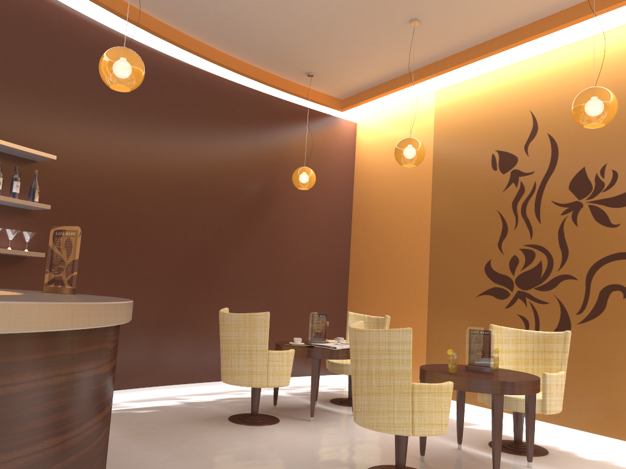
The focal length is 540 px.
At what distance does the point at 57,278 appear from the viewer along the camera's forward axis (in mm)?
3314

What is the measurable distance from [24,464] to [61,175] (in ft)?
12.5

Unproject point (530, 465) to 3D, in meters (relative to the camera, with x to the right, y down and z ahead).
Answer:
(1.63, 1.73, 4.06)

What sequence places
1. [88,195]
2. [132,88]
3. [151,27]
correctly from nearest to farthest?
[132,88], [88,195], [151,27]

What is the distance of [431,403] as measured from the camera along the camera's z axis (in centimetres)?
339

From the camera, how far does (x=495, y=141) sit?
6092mm

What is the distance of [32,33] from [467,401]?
5.71 metres

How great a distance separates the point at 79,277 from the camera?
207 inches

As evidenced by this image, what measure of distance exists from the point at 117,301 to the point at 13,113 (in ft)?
10.4

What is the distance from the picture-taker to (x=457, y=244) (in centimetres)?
635

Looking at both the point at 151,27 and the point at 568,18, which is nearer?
the point at 568,18

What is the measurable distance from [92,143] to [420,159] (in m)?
3.24

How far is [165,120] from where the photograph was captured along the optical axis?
20.0ft

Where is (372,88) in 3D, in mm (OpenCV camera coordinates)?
(797, -1949, 7247)

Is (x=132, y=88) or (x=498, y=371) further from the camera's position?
(x=498, y=371)

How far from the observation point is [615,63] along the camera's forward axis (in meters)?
5.10

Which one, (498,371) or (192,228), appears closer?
(498,371)

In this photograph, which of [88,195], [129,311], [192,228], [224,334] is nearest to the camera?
[129,311]

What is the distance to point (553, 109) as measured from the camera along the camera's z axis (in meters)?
5.56

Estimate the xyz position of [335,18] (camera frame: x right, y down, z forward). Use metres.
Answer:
(0.23, -2.20, 5.51)

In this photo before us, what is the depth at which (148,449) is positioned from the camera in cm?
393

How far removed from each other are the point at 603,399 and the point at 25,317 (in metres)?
4.84

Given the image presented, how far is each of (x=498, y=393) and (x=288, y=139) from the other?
15.2 feet
